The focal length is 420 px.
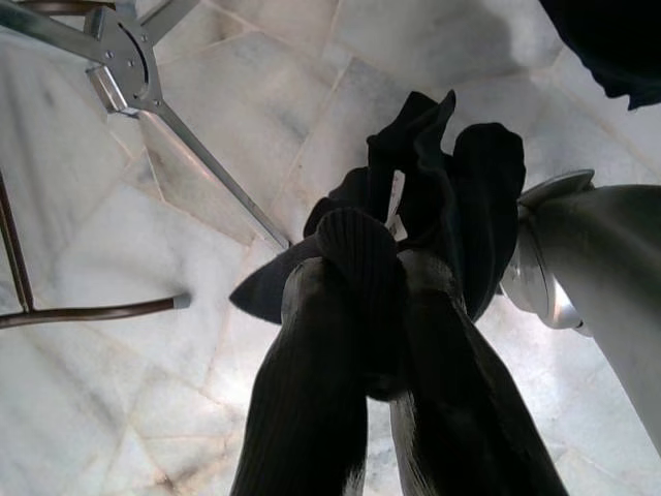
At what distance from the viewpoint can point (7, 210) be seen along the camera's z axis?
0.676 m

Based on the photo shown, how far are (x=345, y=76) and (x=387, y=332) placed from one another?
23.69 inches

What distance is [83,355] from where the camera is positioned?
2.704ft

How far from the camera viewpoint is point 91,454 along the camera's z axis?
864mm

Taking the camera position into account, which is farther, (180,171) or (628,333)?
(180,171)

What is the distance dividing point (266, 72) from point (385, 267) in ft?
2.064

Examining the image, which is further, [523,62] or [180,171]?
[180,171]

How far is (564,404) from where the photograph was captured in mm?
639

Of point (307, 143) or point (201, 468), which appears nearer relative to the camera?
point (307, 143)

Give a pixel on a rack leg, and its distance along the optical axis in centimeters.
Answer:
(198, 151), 45.5 centimeters

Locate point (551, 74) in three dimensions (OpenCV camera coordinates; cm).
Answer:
(28.9, -23.3, 56.2)

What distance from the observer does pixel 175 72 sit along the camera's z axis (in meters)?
0.667

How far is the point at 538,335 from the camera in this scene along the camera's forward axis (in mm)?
626

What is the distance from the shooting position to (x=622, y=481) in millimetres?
644

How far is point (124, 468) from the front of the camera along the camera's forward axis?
85.4 cm

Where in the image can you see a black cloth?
(444,187)

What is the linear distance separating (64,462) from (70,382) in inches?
7.49

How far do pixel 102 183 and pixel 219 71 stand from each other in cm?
30.7

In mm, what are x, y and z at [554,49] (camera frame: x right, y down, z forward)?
(290, -265, 556)
